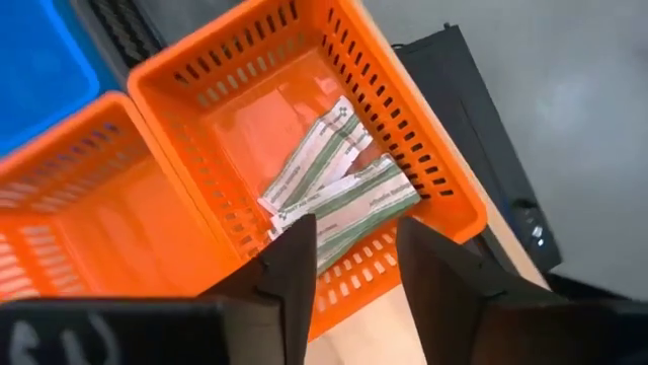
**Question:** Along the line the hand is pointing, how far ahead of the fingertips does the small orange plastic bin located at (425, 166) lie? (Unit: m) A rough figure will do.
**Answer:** 0.07 m.

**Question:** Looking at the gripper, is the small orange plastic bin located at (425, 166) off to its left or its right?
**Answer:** Right.

